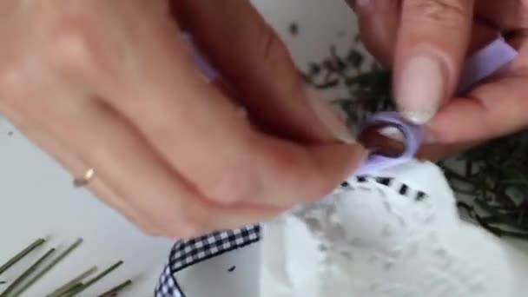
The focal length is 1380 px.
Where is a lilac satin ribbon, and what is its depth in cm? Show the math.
Pixel: (392, 118)
Edge pixels: (210, 79), (515, 56)
Size in pixels = sqrt((515 - 210)^2 + (79 - 56)^2) = 306 px
Actual size ≈ 7.5 cm
Distance from the camera = focal length * actual size / size in pixels = 1380 * 7.5 / 306 = 33.8 cm
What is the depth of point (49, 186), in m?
0.361
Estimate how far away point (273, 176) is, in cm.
27.8
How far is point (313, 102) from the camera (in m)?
0.287
